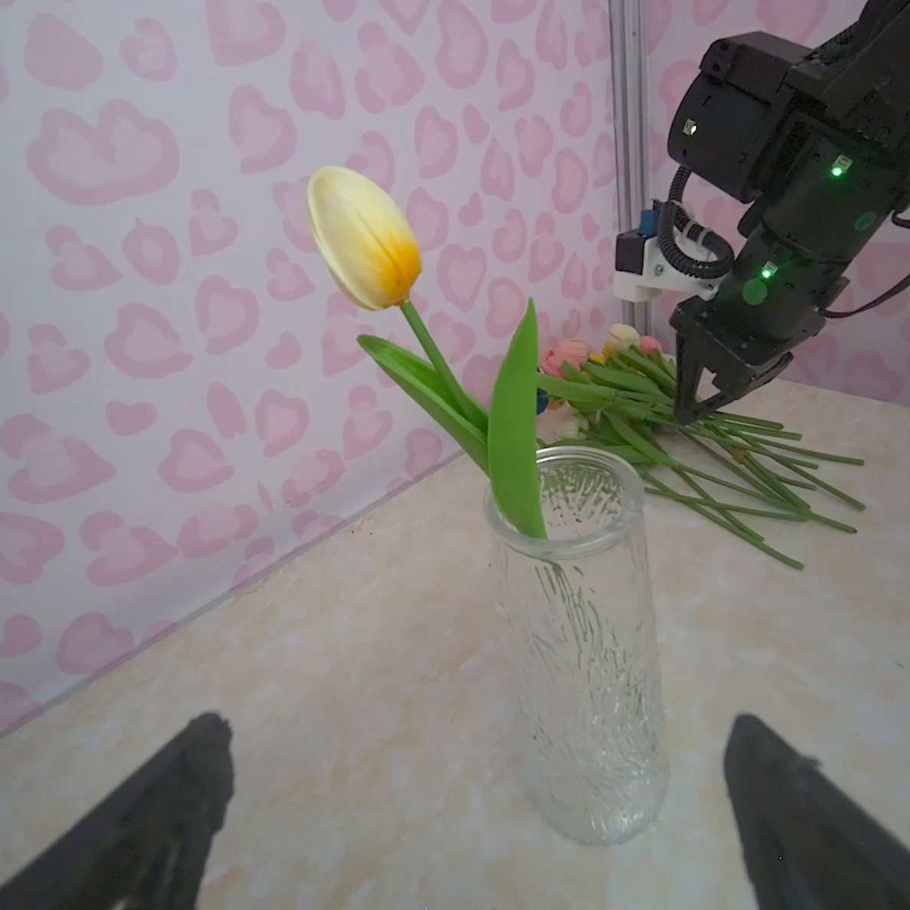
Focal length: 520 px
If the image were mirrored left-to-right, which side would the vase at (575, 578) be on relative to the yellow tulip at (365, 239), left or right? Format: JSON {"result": "left"}
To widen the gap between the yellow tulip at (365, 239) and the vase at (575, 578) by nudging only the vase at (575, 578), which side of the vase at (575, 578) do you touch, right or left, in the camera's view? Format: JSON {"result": "left"}
